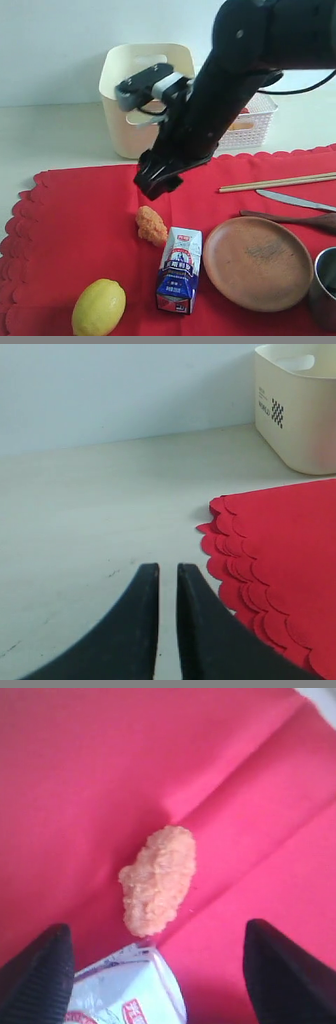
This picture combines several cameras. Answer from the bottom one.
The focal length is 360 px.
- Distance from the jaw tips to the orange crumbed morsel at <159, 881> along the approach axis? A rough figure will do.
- ~4 inches.
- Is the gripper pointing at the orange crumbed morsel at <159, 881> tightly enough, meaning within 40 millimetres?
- Yep.
